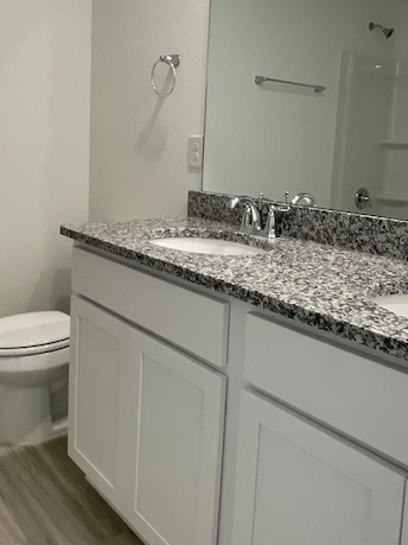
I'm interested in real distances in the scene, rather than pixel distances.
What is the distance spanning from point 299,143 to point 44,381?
49.7 inches

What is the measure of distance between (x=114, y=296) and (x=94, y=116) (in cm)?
134

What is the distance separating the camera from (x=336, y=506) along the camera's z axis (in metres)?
0.92

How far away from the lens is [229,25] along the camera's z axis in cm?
172

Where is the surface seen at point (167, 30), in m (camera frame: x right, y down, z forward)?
(-0.14, -0.96, 1.93)

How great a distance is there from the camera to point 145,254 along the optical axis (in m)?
1.24

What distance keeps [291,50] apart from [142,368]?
1.08 metres

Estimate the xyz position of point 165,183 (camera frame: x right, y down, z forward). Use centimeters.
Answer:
(-16, -37, 207)

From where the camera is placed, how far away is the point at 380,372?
820mm

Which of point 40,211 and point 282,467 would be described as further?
point 40,211

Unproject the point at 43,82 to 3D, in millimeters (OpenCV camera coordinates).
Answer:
(-747, -883, 2248)

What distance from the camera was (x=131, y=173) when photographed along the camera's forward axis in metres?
2.24

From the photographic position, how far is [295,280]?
3.49 feet

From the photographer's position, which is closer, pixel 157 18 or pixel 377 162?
pixel 377 162

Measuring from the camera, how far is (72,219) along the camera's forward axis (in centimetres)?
252

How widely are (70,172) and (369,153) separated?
152 cm

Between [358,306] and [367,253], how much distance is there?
1.85ft

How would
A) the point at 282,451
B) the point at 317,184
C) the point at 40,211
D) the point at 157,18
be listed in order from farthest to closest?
the point at 40,211, the point at 157,18, the point at 317,184, the point at 282,451

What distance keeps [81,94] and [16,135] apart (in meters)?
0.40

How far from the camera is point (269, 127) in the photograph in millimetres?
1696

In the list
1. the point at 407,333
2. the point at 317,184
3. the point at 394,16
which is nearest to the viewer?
the point at 407,333

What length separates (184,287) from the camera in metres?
1.18

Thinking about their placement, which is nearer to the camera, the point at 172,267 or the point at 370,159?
the point at 172,267
